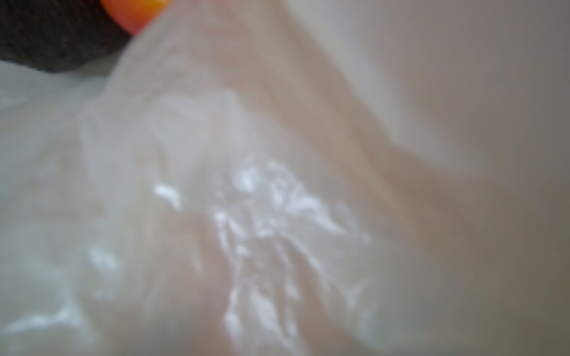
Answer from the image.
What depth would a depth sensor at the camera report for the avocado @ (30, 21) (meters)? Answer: 0.106
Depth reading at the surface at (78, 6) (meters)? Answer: 0.111
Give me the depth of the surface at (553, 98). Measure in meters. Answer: 0.109
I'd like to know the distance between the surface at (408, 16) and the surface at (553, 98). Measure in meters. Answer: 0.076
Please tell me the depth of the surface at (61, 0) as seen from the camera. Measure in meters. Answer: 0.107
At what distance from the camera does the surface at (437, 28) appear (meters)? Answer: 0.113
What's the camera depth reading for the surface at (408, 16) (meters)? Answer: 0.114
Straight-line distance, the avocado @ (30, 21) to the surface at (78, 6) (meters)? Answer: 0.021
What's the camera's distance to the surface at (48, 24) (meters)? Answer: 0.109
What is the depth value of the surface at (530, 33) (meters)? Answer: 0.107
